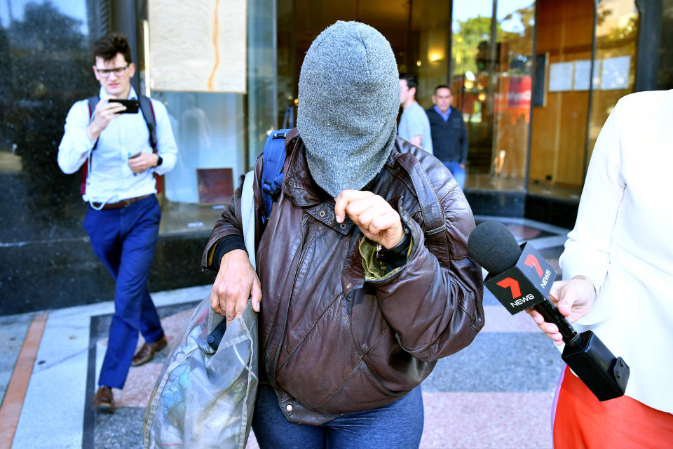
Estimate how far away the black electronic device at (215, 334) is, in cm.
156.4
